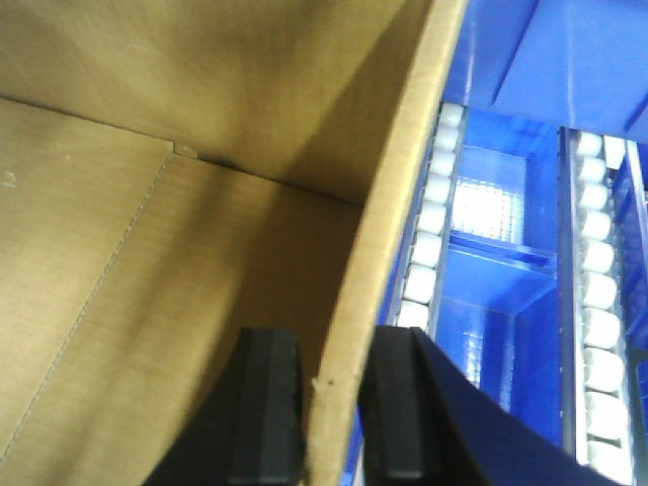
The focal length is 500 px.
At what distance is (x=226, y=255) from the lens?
28.5 centimetres

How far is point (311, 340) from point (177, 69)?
18.0 cm

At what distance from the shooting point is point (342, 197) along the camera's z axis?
32.8 cm

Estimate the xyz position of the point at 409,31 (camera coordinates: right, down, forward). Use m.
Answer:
(0.037, -0.085, 0.220)

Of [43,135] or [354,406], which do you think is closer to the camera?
[354,406]

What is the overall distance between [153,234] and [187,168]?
0.046 metres

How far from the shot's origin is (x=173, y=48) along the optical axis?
0.233 m

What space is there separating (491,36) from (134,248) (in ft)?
1.161

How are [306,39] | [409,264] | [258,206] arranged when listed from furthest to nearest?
[409,264] > [258,206] > [306,39]

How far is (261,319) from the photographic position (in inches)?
10.74

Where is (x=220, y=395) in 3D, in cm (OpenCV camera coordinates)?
(-1.8, 2.9, 8.6)

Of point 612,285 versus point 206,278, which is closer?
point 206,278

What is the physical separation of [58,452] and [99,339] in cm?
5.5

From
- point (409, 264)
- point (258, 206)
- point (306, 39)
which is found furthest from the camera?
point (409, 264)

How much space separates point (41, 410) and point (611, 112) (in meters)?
0.533

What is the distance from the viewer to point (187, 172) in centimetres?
30.8

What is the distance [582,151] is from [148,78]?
17.60 inches

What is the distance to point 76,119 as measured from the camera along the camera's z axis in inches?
13.19

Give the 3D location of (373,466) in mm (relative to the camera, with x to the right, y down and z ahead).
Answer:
(8, 40, 84)

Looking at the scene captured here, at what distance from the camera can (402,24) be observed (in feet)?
0.709

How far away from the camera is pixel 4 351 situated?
263 millimetres

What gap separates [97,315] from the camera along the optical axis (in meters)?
0.275
